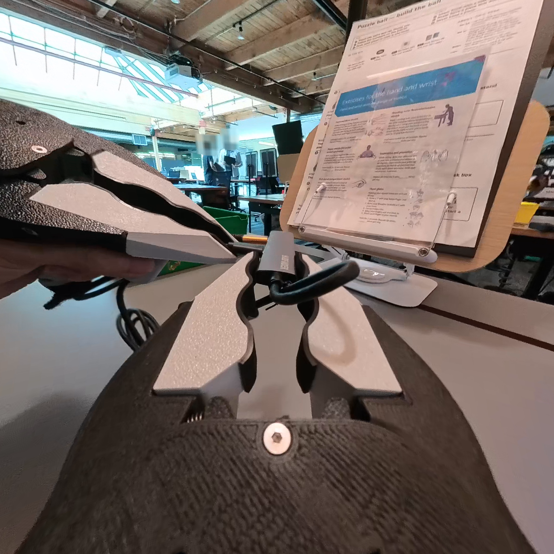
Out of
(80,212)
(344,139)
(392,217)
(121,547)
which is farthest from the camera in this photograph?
(344,139)

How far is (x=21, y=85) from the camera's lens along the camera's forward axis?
13.848 feet

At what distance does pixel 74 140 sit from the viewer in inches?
5.48

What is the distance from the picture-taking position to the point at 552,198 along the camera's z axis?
170.0 centimetres

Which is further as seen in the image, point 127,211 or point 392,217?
point 392,217

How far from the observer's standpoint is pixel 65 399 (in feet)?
0.69

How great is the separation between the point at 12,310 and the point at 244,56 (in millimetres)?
6627

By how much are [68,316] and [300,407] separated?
34.3 centimetres

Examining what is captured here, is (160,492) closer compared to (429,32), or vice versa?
(160,492)

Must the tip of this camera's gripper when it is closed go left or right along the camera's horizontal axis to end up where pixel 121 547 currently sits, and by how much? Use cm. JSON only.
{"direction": "left", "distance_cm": 2.5}

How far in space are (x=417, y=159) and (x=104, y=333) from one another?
0.49 meters

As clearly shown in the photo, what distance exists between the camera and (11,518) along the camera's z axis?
0.14m

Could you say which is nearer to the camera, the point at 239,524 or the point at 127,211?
the point at 239,524

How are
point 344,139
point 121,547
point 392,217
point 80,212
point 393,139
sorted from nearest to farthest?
1. point 121,547
2. point 80,212
3. point 392,217
4. point 393,139
5. point 344,139

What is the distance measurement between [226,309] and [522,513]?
22.5cm

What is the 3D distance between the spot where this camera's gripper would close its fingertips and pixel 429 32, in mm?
513

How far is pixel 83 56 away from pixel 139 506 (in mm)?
7053

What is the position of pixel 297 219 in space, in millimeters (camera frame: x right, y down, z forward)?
(37, -105, 424)

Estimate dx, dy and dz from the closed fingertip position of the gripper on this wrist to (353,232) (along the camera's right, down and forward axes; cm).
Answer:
(12.0, -5.6, 21.6)

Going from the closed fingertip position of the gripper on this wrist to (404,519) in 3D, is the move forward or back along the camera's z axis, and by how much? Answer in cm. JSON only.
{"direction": "back", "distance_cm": 11.3}

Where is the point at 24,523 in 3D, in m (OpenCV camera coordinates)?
(-0.146, 0.143, 0.135)

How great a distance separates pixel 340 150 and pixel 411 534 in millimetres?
474

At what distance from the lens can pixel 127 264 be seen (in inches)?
5.40

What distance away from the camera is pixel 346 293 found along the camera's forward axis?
9.9cm

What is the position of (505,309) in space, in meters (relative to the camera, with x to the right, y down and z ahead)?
(0.370, 0.053, 0.377)

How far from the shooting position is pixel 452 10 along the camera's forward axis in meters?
0.37

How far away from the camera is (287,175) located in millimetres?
2066
